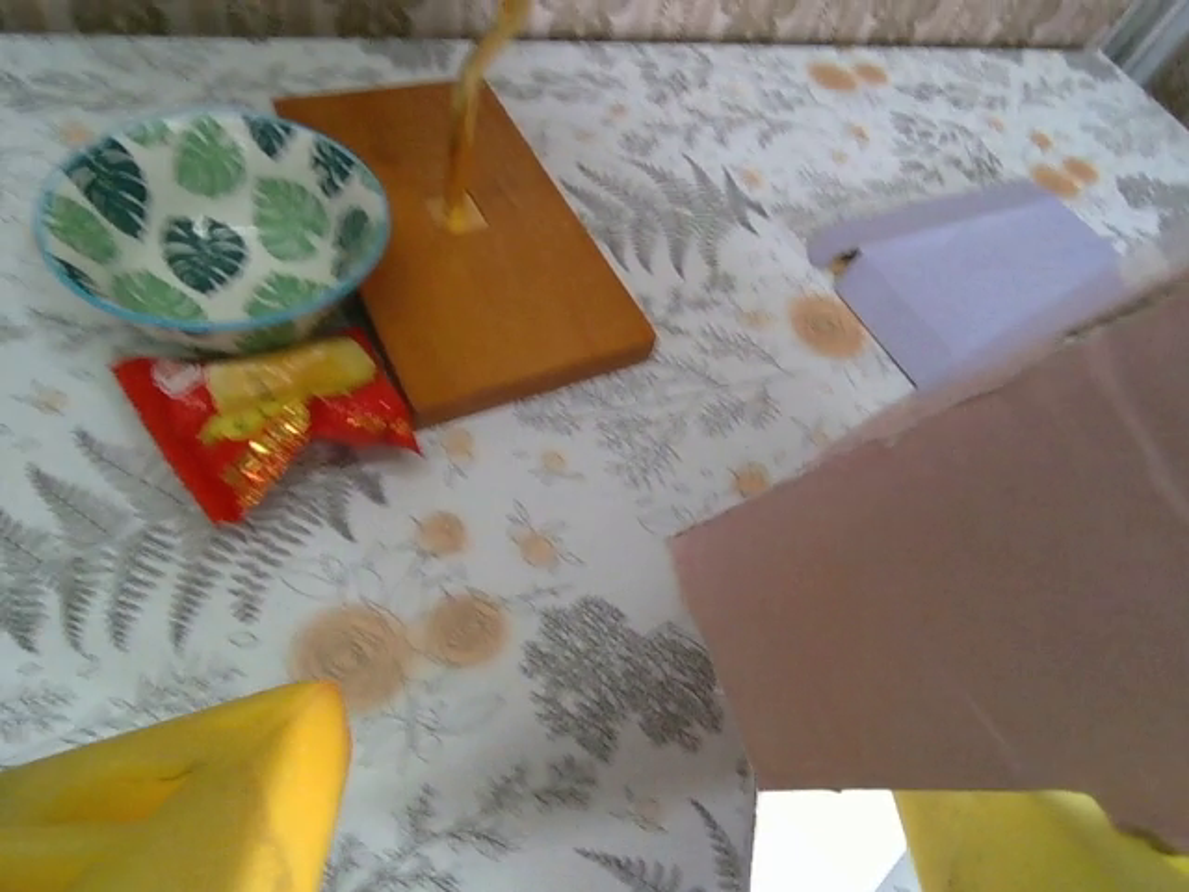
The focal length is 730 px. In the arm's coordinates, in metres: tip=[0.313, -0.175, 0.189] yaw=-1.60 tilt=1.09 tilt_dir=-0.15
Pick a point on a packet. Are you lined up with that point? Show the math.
Packet: pixel (270, 413)
Spot straight below the gripper: (498, 861)
Gap right in the picture: about -0.095 m
Gap up in the picture: about 0.133 m
Picture right, in the arm's axes = (cos(yaw), sin(yaw)) = (cos(-1.60), sin(-1.60)) = (-0.029, -1.000)
Picture up, in the arm's axes = (-sin(yaw), cos(yaw)) = (1.000, -0.029)
Move = gap right * picture right + gap up * picture up = -0.095 * (-0.029, -1.000) + 0.133 * (1.000, -0.029) = (0.136, 0.091) m
Goal = tip + move = (0.313, -0.175) + (0.136, 0.091) = (0.449, -0.084) m
Distance to move = sqrt(0.136^2 + 0.091^2) = 0.164 m
Lined up (within 0.02 m)? 0.164 >= 0.02, so no
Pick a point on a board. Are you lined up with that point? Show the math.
Board: pixel (491, 261)
Spot straight below the gripper: (498, 861)
Gap right in the picture: about -0.025 m
Gap up in the picture: about 0.246 m
Picture right, in the arm's axes = (cos(yaw), sin(yaw)) = (cos(-1.60), sin(-1.60)) = (-0.029, -1.000)
Picture up, in the arm's axes = (-sin(yaw), cos(yaw)) = (1.000, -0.029)
Move = gap right * picture right + gap up * picture up = -0.025 * (-0.029, -1.000) + 0.246 * (1.000, -0.029) = (0.247, 0.018) m
Goal = tip + move = (0.313, -0.175) + (0.247, 0.018) = (0.560, -0.157) m
Distance to move = sqrt(0.247^2 + 0.018^2) = 0.248 m
Lined up (within 0.02 m)? 0.248 >= 0.02, so no
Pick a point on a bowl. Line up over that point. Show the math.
Bowl: pixel (209, 220)
Spot straight below the gripper: (498, 861)
Gap right in the picture: about -0.152 m
Gap up in the picture: about 0.245 m
Picture right, in the arm's axes = (cos(yaw), sin(yaw)) = (cos(-1.60), sin(-1.60)) = (-0.029, -1.000)
Picture up, in the arm's axes = (-sin(yaw), cos(yaw)) = (1.000, -0.029)
Move = gap right * picture right + gap up * picture up = -0.152 * (-0.029, -1.000) + 0.245 * (1.000, -0.029) = (0.249, 0.145) m
Goal = tip + move = (0.313, -0.175) + (0.249, 0.145) = (0.562, -0.030) m
Distance to move = sqrt(0.249^2 + 0.145^2) = 0.288 m
Lined up to begin with (within 0.02 m)? 0.288 >= 0.02, so no
